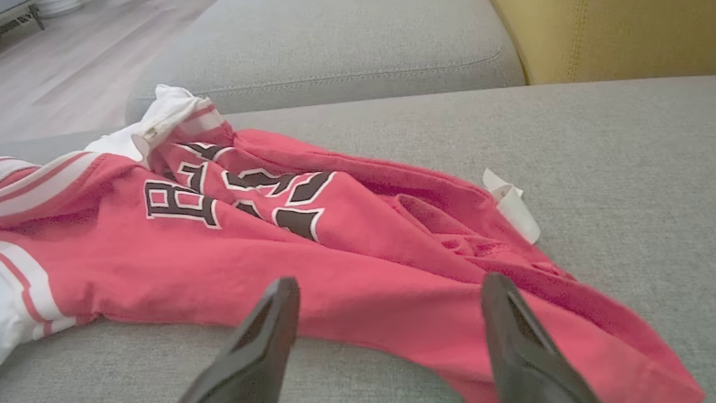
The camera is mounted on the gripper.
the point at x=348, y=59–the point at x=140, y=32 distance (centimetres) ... 219.8
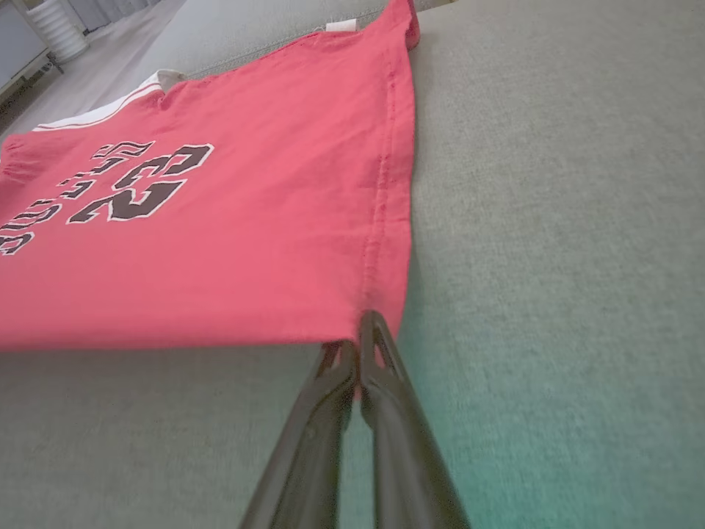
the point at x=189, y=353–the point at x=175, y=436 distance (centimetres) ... 3.8
